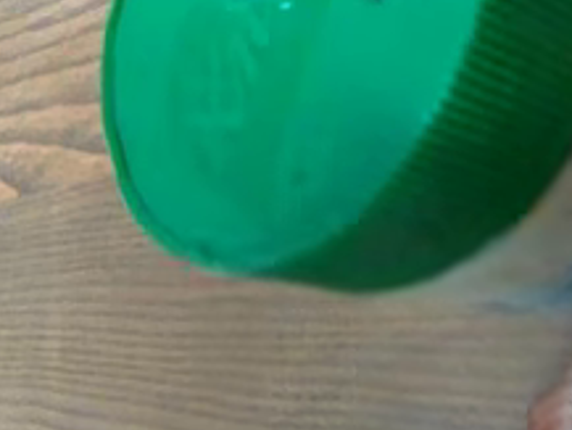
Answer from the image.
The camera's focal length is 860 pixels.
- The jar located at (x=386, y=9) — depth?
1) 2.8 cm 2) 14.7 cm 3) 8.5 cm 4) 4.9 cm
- 3
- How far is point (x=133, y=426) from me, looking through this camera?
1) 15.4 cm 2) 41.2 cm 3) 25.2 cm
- 3
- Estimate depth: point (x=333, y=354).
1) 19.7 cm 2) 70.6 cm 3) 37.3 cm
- 1
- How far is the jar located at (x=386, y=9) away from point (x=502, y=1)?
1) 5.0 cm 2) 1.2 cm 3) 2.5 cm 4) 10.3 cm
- 2
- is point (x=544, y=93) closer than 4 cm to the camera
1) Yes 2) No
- 2
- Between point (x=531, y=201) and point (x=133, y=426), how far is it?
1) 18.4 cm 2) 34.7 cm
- 1
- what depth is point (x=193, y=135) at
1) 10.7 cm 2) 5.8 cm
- 1
